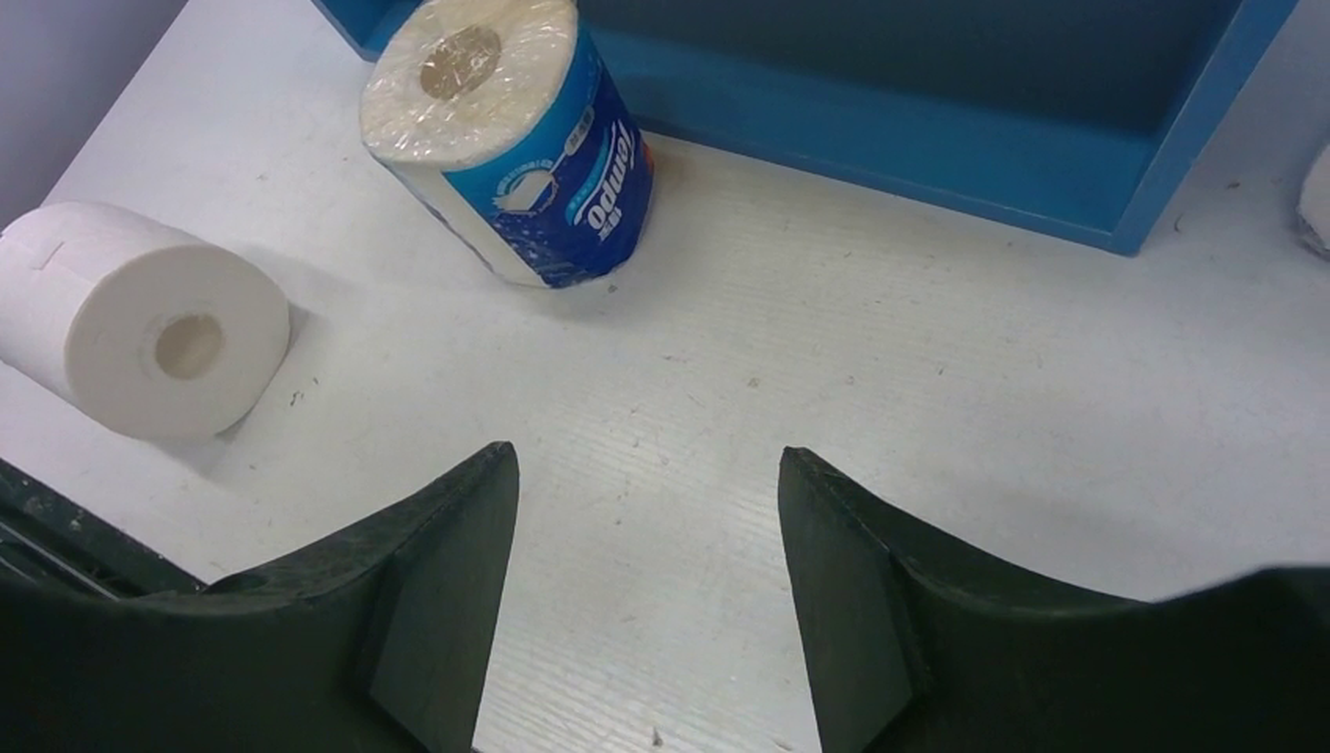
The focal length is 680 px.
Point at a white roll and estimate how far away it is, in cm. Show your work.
Location: (145, 320)
Endpoints: (89, 415), (171, 228)
Size in the image = sqrt((171 - 89)^2 + (415 - 228)^2) = 204 px
Actual size: about 10.1 cm
Depth = focal length * actual size / size in the image = 680 * 10.1 / 204 = 33.7 cm
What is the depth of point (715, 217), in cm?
35.7
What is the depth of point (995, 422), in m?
0.279
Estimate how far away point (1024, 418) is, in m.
0.276
